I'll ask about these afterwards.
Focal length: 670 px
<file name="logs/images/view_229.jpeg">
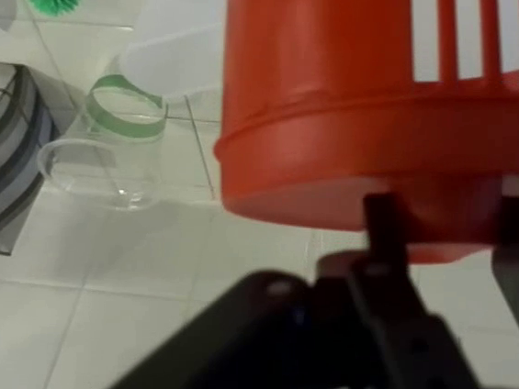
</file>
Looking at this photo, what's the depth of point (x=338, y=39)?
5.6 inches
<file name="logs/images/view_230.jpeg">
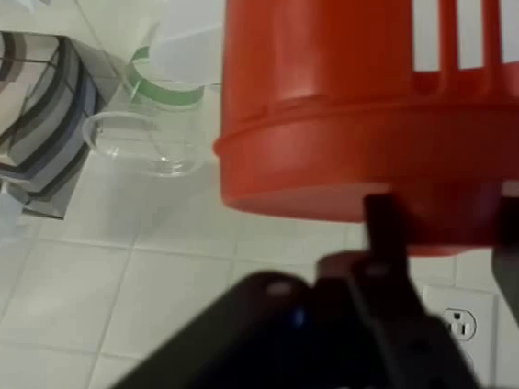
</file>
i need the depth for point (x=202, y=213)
28.9 inches
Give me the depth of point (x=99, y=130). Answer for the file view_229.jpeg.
22.4 inches
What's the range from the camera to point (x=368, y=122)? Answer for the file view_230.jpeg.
5.4 inches
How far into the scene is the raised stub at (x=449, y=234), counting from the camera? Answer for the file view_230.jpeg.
5.8 inches
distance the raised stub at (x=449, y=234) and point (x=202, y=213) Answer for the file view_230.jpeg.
23.5 inches
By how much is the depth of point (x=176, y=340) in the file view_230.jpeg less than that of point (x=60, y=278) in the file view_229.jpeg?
23.9 inches
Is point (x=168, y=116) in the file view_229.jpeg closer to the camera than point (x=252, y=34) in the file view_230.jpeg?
nope
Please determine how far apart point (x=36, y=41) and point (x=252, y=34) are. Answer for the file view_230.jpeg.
20.1 inches
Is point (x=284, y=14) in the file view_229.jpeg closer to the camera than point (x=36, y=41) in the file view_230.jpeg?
yep
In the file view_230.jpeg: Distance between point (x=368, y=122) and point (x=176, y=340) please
2.3 inches
